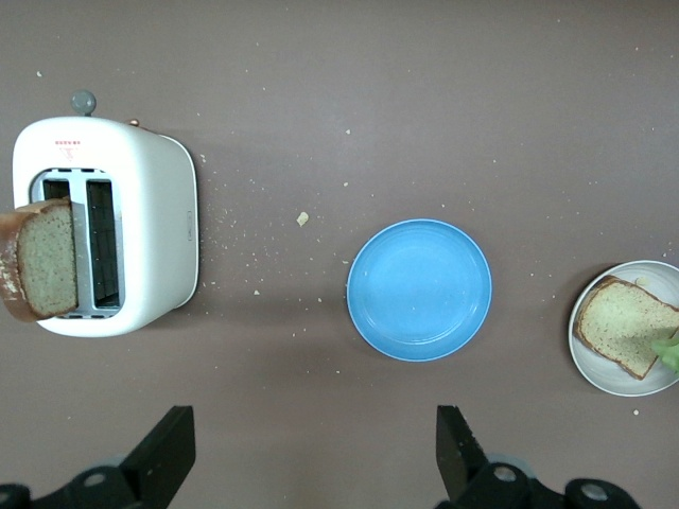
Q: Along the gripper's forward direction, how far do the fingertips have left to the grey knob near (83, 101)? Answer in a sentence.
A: The approach-axis offset between the TCP and the grey knob near (83, 101) is 0.256 m.
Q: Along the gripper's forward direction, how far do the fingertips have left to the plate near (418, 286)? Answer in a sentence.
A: The approach-axis offset between the TCP and the plate near (418, 286) is 0.414 m.
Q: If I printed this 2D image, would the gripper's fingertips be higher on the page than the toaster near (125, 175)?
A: No.
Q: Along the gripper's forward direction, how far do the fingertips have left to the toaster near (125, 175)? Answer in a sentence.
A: The approach-axis offset between the TCP and the toaster near (125, 175) is 0.245 m.
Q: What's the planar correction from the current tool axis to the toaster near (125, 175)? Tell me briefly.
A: Shift 0.202 m to the left and 0.123 m up.
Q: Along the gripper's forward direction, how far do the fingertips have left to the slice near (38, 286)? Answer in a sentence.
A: The approach-axis offset between the TCP and the slice near (38, 286) is 0.196 m.
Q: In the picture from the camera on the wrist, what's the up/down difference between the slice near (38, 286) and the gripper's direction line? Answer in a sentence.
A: From the hand camera's perspective, the slice near (38, 286) is offset from the gripper centerline by 0.021 m up.
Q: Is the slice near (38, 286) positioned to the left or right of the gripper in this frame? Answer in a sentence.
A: Relative to the gripper, the slice near (38, 286) is on the left.
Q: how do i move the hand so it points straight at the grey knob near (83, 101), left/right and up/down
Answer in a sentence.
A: Depth aside, aligning with the grey knob near (83, 101) needs a move of 0.247 m to the left and 0.197 m up.
